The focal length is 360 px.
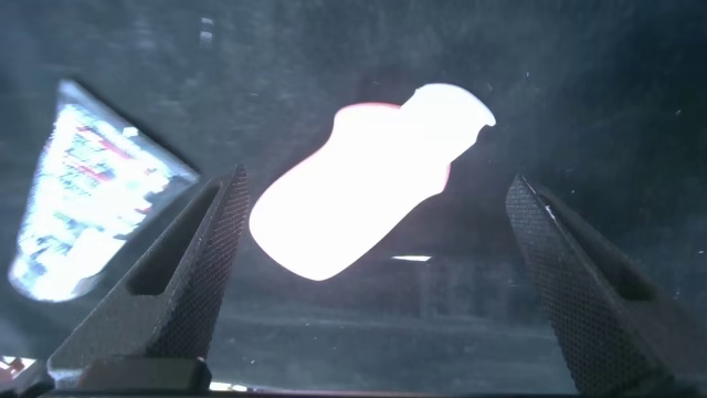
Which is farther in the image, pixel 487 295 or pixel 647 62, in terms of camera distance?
pixel 487 295

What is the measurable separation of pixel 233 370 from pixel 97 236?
203mm

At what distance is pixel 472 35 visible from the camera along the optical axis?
4.84 inches

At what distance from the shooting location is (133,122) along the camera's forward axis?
18.0cm

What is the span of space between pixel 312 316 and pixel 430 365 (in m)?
0.09

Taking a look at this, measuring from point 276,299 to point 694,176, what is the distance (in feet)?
0.74

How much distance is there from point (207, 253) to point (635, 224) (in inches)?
6.71

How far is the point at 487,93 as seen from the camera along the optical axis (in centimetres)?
13.4

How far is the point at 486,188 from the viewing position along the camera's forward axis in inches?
6.29

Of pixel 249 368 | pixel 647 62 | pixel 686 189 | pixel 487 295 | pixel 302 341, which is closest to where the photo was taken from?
pixel 647 62

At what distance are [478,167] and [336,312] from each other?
14.1 cm

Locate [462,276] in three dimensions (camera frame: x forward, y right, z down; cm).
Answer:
(19.7, 6.1, 4.1)

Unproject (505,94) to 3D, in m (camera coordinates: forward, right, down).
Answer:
(0.133, 0.057, -0.040)

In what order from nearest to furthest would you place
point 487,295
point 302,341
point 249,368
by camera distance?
point 487,295, point 302,341, point 249,368

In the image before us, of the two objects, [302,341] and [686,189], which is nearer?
[686,189]

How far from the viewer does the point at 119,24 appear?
0.15m

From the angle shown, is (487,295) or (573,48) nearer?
(573,48)

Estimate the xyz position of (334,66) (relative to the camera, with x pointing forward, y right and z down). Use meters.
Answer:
(0.140, -0.007, -0.053)

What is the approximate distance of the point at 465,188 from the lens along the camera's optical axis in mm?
162

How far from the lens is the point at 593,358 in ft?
0.26

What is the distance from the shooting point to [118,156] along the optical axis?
0.607 feet

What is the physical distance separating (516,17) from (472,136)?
0.144 ft

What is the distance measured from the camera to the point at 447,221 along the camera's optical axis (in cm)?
17.6
